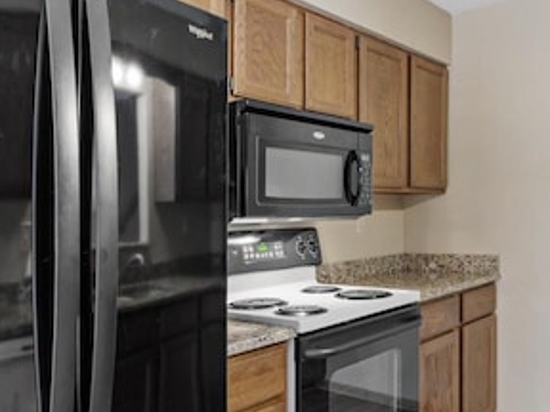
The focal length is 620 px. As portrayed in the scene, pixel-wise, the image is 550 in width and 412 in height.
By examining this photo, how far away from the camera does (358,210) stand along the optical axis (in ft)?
8.30

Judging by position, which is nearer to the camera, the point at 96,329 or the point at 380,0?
the point at 96,329

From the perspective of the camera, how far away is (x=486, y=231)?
332 centimetres

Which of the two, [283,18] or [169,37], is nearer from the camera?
[169,37]

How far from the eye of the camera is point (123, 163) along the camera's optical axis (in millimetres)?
1187

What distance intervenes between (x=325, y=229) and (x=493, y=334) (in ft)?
3.67

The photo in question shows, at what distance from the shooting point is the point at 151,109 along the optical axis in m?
1.25

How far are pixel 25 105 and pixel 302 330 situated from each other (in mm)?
1123

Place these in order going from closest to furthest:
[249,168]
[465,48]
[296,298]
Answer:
[249,168], [296,298], [465,48]

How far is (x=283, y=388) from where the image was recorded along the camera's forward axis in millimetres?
1915

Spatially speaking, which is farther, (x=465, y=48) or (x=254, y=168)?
(x=465, y=48)

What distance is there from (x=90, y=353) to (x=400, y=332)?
1513 mm

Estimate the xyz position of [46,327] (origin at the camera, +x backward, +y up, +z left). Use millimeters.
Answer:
(-1085, -204, 374)

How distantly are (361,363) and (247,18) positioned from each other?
4.34 feet

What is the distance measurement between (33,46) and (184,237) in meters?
0.44

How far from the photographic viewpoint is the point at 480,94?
11.0 feet

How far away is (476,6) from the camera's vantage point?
3373 millimetres

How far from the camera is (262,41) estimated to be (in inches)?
93.3

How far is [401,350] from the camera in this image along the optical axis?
241cm

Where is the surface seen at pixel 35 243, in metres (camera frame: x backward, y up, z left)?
(-1.08, -0.06, 0.39)

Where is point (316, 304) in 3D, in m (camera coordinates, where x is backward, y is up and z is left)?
(-2.34, -0.38, -0.16)

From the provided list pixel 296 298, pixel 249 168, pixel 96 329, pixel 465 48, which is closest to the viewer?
pixel 96 329

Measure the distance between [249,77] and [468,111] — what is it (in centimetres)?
163
